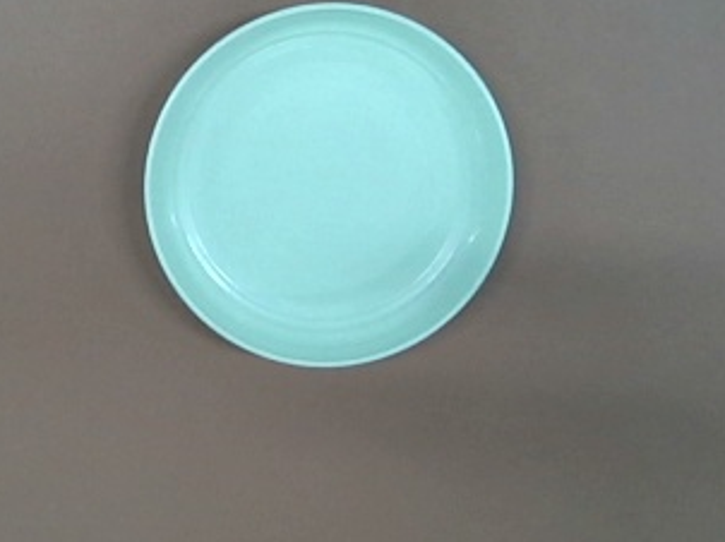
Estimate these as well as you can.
Q: If you stretched a string from point x=644, y=420 straight to point x=157, y=265, how long would it be?
A: about 12.0 inches
Q: If you stretched a string from point x=702, y=507 straight to point x=697, y=135, how long would it be?
A: about 9.0 inches
Q: If you stretched a string from point x=723, y=171 straight to point x=138, y=315, how long would it be?
A: about 13.5 inches
